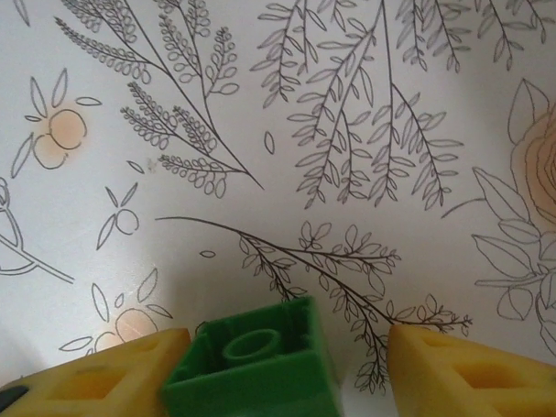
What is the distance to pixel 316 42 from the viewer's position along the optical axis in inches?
3.57

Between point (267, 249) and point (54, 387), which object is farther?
point (267, 249)

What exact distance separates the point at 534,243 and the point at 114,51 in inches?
4.77

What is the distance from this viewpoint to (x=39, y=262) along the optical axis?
10.0 centimetres

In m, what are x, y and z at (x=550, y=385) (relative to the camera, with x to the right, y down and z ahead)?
(0.047, 0.030, 0.060)

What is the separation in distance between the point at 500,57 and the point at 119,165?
0.337 ft

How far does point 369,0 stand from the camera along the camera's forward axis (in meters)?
0.09

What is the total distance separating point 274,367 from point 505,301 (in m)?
0.07

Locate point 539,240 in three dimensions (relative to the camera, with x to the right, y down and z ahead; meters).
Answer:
(0.068, 0.008, 0.091)

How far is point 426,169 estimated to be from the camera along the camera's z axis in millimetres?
91

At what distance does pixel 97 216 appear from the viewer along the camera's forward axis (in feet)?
0.32

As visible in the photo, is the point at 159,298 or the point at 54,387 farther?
the point at 159,298

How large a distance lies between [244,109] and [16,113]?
62mm

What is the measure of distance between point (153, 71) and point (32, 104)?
0.114 ft

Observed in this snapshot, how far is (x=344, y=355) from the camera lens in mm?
97

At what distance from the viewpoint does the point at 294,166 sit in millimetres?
94

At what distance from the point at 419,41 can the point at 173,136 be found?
68 mm

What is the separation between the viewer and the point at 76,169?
0.320ft

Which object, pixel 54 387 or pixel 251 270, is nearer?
pixel 54 387

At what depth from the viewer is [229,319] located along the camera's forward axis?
9.3cm

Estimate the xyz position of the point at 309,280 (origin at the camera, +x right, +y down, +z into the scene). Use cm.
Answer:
(0.8, 1.9, 9.6)
